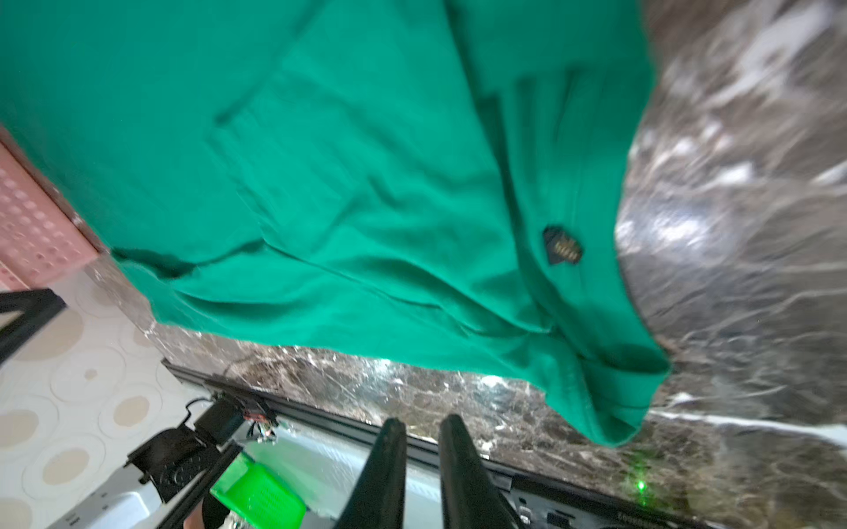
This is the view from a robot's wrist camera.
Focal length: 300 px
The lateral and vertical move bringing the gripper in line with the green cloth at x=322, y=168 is 5.7 cm left and 5.8 cm up.
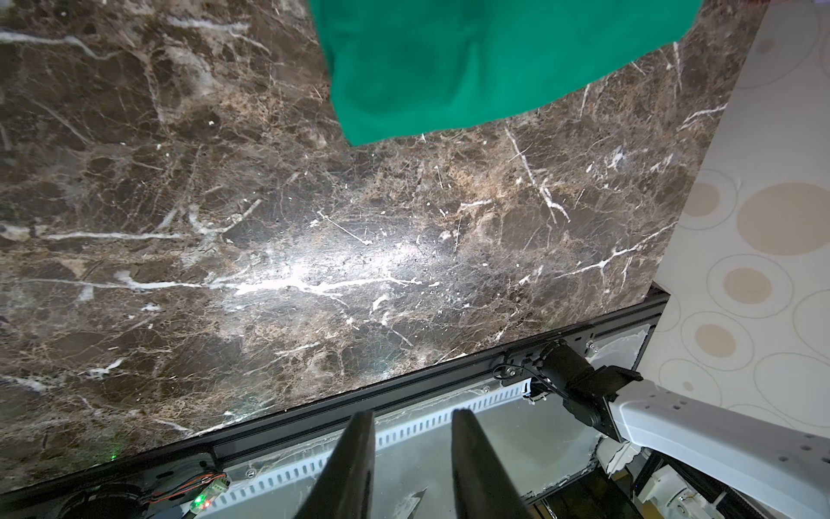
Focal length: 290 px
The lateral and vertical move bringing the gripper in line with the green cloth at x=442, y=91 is 2.7 cm right and 9.7 cm up.
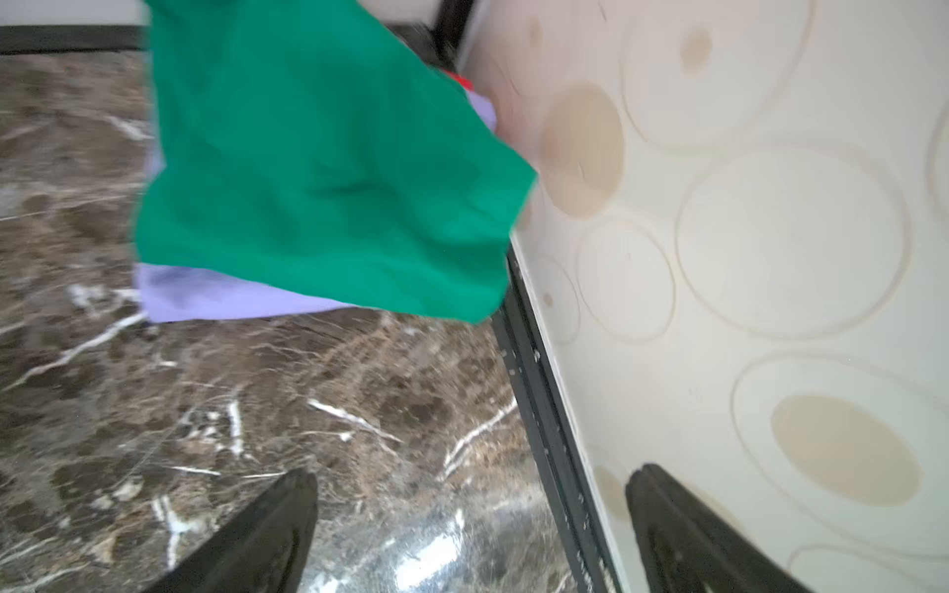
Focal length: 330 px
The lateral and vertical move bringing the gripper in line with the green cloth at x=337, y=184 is 9.3 cm left and 5.0 cm up.
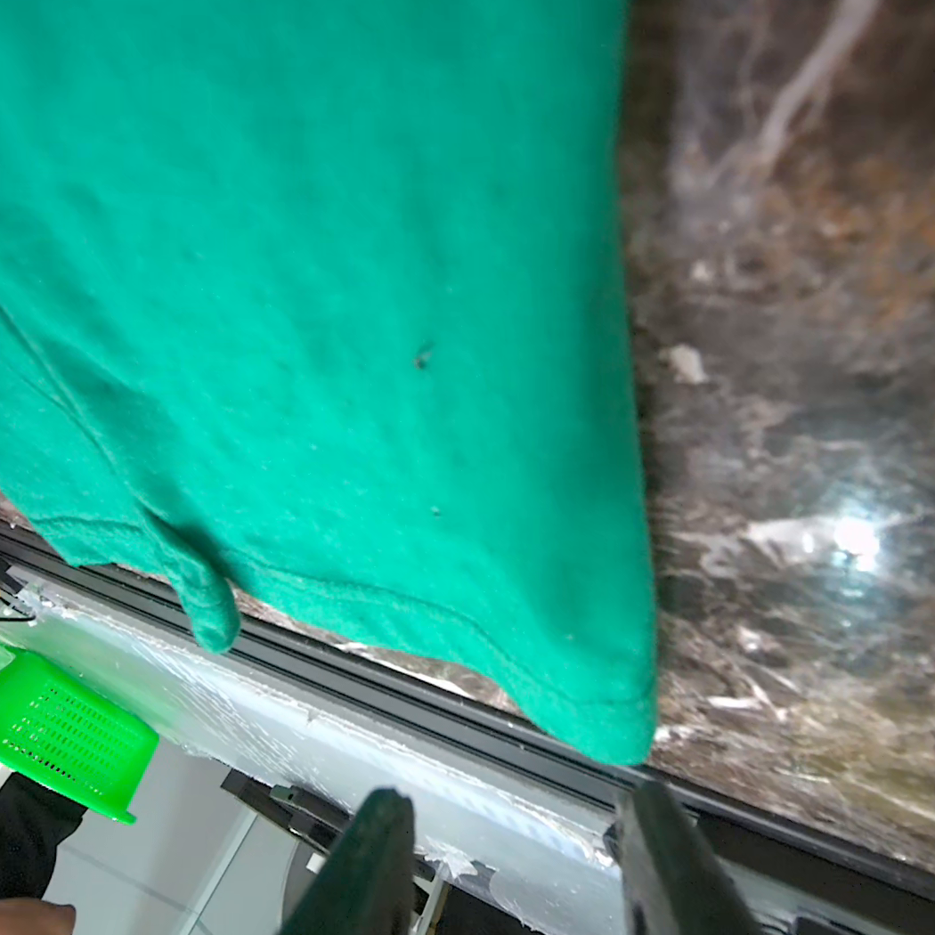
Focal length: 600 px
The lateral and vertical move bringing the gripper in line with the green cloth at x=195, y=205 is 3.9 cm left and 8.3 cm up.
